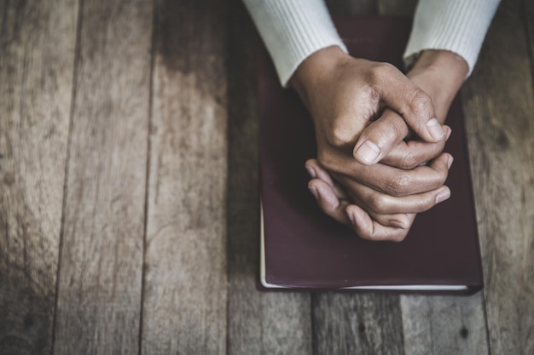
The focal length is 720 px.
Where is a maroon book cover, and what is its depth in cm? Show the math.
Pixel: (333, 242)
Endpoints: (266, 53), (407, 290)
Apparent size = √((407 - 266)² + (290 - 53)²) = 276 px
True size ≈ 20.0 cm
Distance from the camera = focal length · true size / apparent size = 720 · 20.0 / 276 = 52.2 cm
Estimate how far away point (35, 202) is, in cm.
59.8
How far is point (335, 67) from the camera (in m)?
0.522
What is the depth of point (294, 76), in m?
0.540
